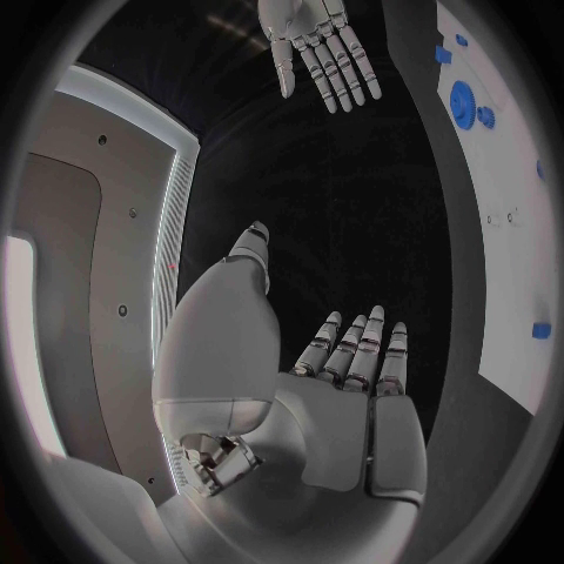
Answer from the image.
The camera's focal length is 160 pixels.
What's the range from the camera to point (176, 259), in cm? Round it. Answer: 111cm from the camera.
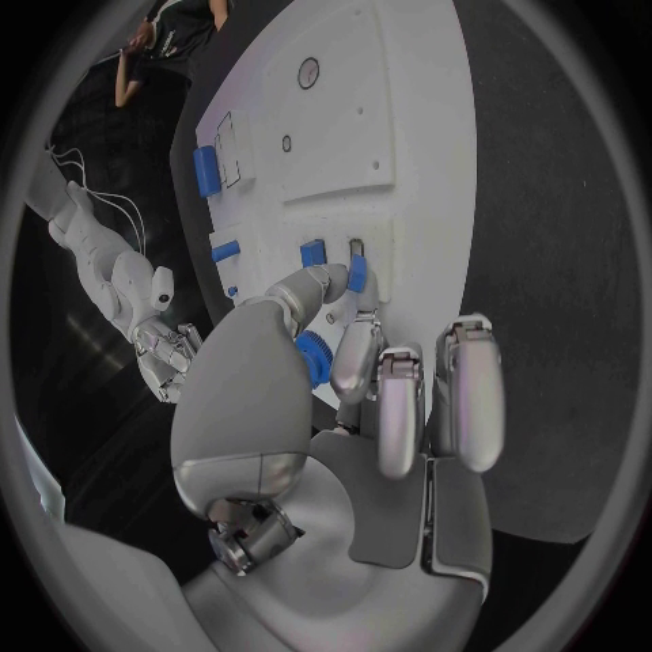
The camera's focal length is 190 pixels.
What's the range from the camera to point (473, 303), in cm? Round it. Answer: 10cm from the camera.
